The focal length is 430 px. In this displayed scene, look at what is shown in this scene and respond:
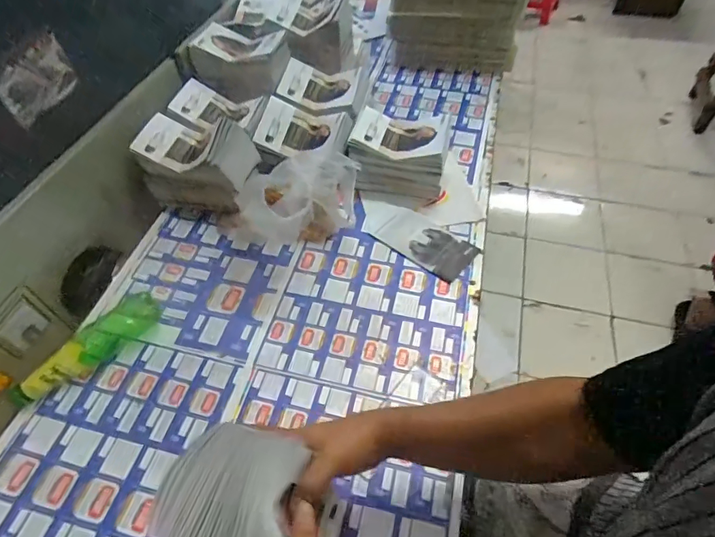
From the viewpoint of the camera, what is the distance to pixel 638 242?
1.851 metres

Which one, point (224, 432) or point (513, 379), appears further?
point (513, 379)

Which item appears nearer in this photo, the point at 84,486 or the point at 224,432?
the point at 224,432

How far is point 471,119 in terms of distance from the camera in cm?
104.2

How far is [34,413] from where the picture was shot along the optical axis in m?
0.599

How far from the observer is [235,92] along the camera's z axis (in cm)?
103.0

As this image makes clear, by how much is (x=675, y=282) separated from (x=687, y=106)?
1.086 metres

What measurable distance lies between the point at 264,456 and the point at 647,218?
6.751ft

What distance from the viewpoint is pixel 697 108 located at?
2.031 m

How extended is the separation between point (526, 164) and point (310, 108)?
142.4 cm

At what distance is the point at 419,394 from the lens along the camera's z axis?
60.5 centimetres

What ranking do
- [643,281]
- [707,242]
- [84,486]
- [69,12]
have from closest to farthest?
[84,486] < [69,12] < [643,281] < [707,242]

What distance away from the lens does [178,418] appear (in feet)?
1.942

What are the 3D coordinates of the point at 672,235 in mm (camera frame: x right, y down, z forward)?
(1334, -140, 1842)

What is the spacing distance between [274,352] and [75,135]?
0.562m

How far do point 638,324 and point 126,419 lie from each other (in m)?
1.568

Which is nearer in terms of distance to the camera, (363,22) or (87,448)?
(87,448)

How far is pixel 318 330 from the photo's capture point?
26.67 inches

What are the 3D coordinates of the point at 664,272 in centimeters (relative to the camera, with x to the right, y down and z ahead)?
(113.4, 1.6, 160.7)

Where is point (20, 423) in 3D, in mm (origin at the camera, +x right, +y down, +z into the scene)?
(-459, 211, 593)

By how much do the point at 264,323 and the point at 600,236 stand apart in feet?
5.646

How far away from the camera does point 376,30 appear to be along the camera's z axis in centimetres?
153.9

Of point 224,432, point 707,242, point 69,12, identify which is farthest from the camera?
point 707,242
